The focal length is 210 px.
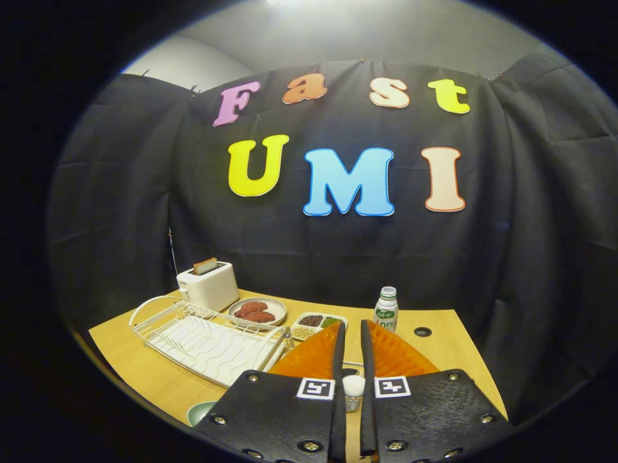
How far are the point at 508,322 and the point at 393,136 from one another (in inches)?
36.91

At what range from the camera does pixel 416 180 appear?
66.2cm

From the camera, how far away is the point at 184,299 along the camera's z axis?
56.3cm

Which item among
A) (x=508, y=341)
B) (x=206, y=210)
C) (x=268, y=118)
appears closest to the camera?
(x=508, y=341)

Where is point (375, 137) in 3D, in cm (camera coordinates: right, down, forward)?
(22.9, -41.1, 69.0)

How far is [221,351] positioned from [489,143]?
1206mm

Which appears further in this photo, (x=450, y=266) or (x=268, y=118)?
(x=268, y=118)

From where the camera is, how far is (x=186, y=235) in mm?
978

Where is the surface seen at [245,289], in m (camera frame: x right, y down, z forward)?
(-0.304, 0.295, 0.916)

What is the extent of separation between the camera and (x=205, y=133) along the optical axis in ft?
3.001

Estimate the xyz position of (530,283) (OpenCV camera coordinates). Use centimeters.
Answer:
(73.5, 20.4, 39.1)

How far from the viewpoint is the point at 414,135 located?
0.641 meters

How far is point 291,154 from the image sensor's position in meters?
0.789

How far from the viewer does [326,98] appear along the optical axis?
0.725m

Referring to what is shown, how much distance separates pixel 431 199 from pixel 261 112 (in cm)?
85.4

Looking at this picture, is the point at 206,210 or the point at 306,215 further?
the point at 206,210

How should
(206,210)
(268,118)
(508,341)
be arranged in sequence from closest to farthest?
1. (508,341)
2. (268,118)
3. (206,210)

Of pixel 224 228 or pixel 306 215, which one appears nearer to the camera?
pixel 306 215

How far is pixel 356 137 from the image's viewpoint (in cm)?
71.1

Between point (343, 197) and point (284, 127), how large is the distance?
437 mm

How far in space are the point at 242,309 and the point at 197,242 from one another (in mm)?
523

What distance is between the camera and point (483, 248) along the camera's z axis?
0.588 metres

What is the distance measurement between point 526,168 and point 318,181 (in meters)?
0.826
